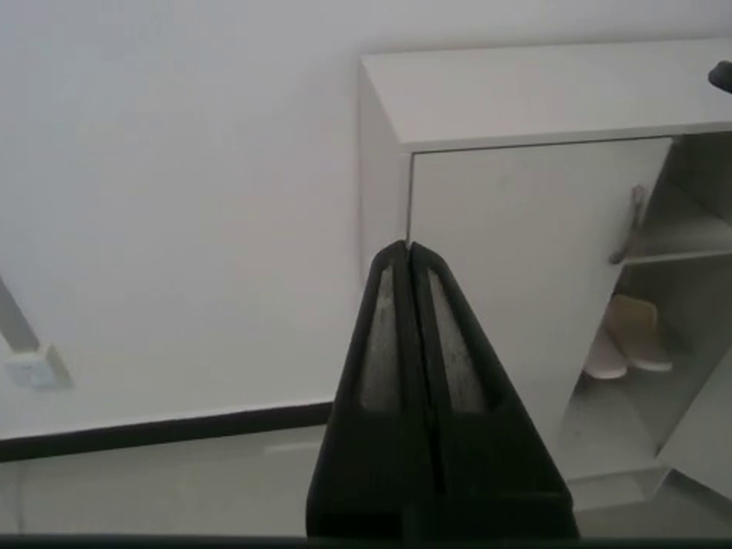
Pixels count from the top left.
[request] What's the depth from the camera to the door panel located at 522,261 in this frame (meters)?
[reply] About 0.524 meters.
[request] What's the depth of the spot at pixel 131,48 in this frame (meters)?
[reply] About 0.586 meters.
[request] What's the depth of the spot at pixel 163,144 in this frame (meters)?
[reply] About 0.658 meters.
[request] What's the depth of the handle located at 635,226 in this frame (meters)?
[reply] About 0.504 meters.
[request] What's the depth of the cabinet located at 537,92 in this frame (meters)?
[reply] About 0.512 meters.
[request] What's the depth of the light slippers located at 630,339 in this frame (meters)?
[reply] About 0.779 meters.
